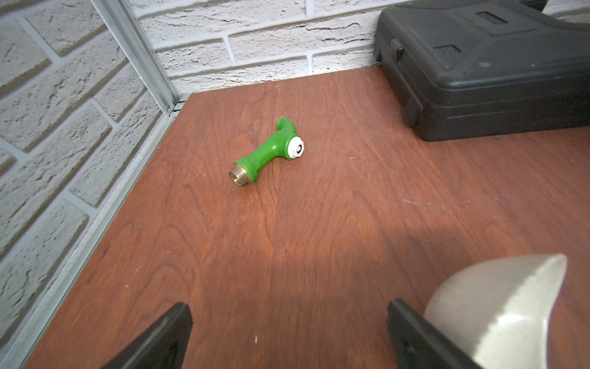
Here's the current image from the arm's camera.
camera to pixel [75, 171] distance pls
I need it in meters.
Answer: around 0.271m
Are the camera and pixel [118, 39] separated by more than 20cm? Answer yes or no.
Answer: yes
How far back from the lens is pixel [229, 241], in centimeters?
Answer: around 19.2cm
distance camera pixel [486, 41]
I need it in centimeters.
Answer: around 20.8cm
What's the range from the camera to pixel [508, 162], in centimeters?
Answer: around 19.5cm
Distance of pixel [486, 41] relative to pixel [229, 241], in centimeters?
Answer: around 31.3cm
